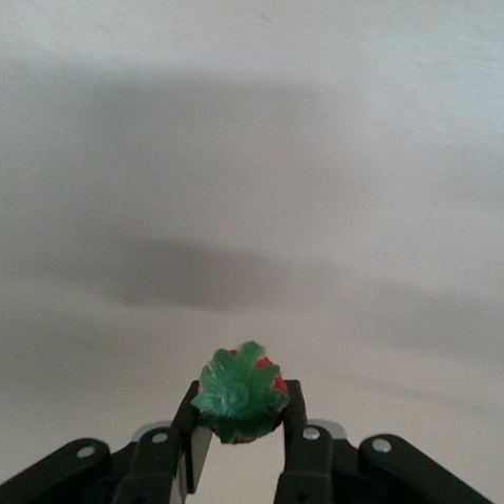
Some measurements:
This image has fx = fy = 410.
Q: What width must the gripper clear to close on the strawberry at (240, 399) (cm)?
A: 2.9 centimetres
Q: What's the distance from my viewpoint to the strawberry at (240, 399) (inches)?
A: 5.2 inches
